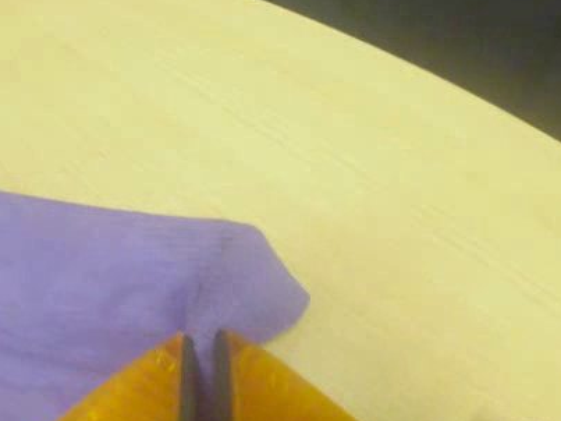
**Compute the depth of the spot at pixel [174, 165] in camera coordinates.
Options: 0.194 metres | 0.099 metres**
0.194 metres

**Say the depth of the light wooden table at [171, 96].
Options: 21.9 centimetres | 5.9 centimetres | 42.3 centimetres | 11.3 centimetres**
21.9 centimetres

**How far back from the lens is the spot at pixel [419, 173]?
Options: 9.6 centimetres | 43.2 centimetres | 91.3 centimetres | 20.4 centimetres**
20.4 centimetres

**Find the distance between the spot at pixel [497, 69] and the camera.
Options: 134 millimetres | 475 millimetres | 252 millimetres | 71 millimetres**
475 millimetres

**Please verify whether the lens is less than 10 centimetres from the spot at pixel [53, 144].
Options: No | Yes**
No

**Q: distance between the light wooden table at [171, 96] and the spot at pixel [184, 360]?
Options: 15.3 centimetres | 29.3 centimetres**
15.3 centimetres

